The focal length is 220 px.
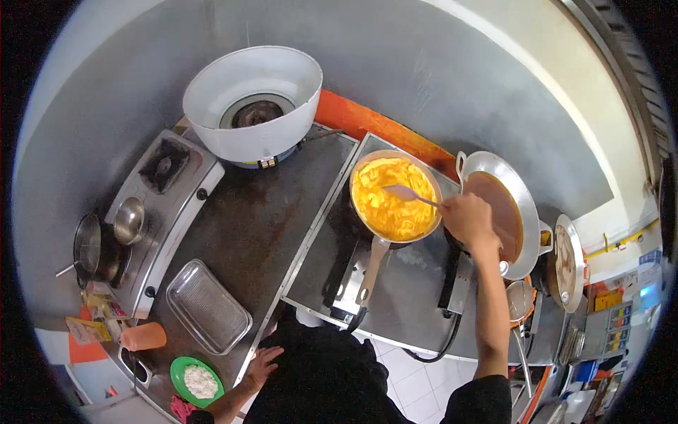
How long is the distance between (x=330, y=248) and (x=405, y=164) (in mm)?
382

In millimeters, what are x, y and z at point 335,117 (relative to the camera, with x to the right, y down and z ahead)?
(-46, -474, 1083)

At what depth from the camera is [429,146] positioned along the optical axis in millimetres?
987

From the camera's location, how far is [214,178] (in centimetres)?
68.8

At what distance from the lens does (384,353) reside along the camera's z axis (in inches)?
51.12

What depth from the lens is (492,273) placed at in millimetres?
290

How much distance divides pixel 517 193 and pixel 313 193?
2.919 ft

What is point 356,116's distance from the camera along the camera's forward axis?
1.034 meters

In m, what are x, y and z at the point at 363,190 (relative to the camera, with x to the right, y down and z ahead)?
(0.056, -0.052, 0.652)

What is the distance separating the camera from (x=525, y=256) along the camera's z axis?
636 mm

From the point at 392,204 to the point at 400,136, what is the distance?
0.533 metres

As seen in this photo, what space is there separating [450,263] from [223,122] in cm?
107.1

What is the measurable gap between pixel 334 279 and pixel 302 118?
0.533m

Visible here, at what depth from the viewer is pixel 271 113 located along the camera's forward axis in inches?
30.39

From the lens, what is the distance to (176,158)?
24.73 inches

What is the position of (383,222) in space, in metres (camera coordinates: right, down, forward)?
(0.114, 0.043, 0.629)

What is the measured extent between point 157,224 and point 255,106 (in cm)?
58.0

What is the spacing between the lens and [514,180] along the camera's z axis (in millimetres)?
749
